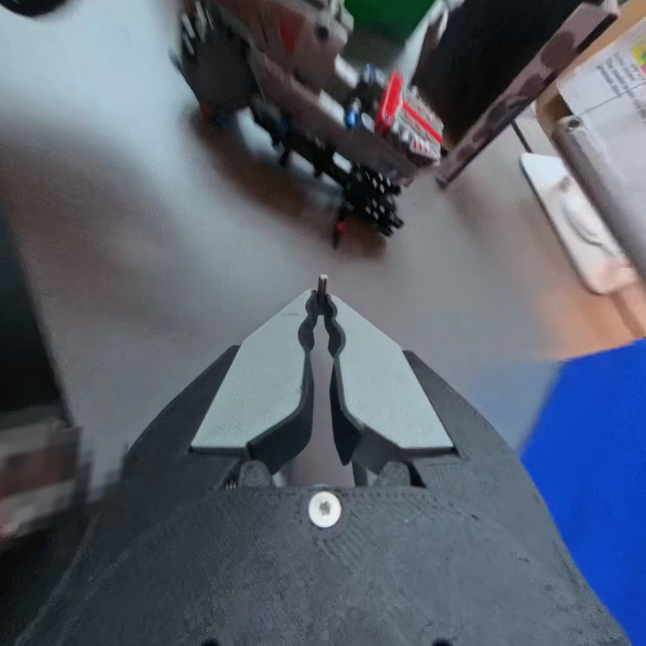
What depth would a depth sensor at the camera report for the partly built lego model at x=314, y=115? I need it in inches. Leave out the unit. 6.2
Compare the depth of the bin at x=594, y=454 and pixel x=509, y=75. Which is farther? pixel x=509, y=75
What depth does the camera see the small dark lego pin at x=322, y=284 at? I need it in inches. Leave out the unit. 5.6
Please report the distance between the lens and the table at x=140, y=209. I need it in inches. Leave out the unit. 6.1
